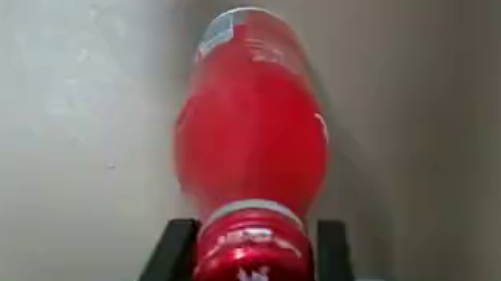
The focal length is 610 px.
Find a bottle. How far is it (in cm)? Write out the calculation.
Position in the image: (249, 128)
Edge pixels: (179, 178), (322, 178)
Size in pixels = 322 - 179 = 143 px
Real size ≈ 4.5 cm
Depth = focal length · real size / size in pixels = 610 · 4.5 / 143 = 19.2 cm
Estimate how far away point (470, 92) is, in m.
0.316
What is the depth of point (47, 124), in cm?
31.1
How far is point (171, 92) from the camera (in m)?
0.308
